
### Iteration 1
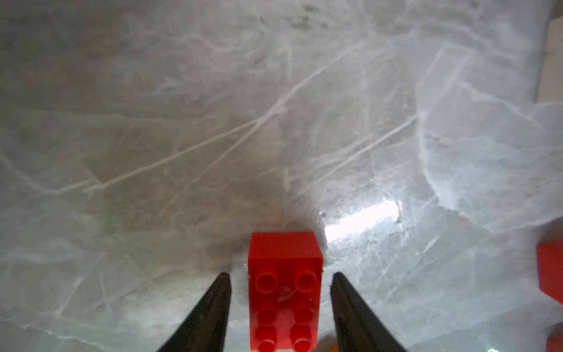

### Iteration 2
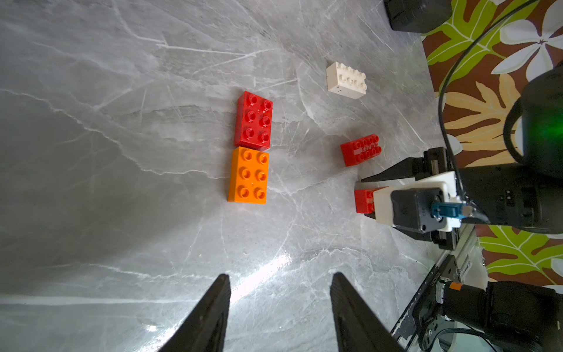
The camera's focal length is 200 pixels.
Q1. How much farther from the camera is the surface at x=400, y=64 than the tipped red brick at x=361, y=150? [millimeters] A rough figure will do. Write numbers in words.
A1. One hundred forty-two millimetres.

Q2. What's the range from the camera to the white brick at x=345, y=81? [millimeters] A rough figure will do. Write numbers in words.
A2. Two hundred seventy-five millimetres.

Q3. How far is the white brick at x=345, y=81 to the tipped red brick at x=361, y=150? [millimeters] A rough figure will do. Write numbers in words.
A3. Ninety-four millimetres.

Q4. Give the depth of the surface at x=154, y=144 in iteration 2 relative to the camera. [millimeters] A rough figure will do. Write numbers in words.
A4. One hundred sixty-two millimetres.

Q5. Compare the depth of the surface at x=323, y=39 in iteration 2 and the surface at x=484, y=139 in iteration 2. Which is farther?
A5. The surface at x=484, y=139 in iteration 2.

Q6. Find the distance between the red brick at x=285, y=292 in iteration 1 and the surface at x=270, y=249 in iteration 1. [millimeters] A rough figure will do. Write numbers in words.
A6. Eighteen millimetres.

